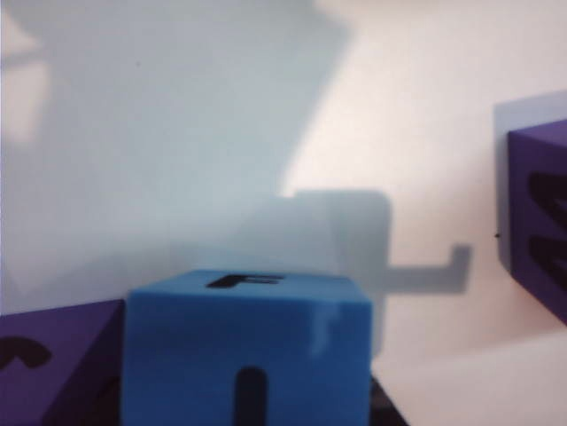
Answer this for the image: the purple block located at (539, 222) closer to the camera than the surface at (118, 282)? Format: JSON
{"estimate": true}
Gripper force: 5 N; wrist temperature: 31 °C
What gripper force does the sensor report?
The gripper force is 5 N.
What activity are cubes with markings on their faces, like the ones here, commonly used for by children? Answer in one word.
Play
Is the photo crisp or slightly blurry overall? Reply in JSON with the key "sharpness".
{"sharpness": "slightly blurry"}
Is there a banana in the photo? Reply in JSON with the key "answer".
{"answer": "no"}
